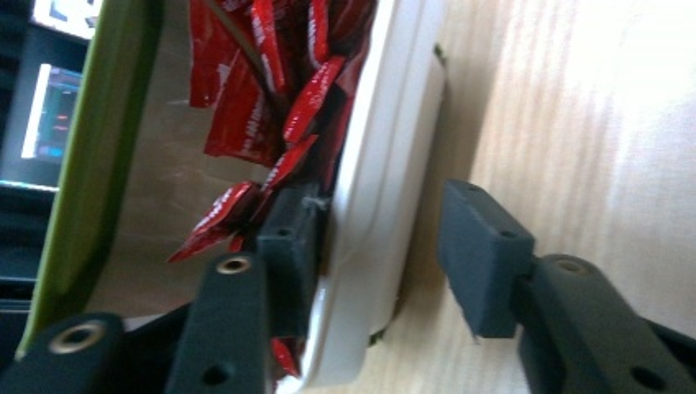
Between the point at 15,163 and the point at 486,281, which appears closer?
the point at 486,281

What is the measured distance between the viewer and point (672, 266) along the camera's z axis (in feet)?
0.275

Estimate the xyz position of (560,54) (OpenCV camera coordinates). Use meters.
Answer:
(0.071, -0.047, 0.117)

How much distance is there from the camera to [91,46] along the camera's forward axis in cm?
10.5

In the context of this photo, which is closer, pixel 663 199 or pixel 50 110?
pixel 663 199

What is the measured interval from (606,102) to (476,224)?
0.062 meters

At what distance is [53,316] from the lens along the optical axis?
0.350 feet

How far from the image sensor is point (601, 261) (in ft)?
0.315

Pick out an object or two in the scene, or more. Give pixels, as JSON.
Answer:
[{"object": "red packets", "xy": [242, 114]}]

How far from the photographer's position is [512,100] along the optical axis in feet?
0.426

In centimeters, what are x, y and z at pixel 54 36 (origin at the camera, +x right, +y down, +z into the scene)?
(-104.9, -57.4, 126.5)

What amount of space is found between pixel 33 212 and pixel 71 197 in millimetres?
2003

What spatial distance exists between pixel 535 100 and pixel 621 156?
1.38 inches

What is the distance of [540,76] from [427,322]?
101 millimetres

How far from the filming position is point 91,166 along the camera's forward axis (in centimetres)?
11.1

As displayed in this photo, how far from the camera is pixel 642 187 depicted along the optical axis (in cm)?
9.1

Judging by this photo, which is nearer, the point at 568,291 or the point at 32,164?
the point at 568,291

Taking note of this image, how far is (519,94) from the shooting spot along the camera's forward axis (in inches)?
5.05
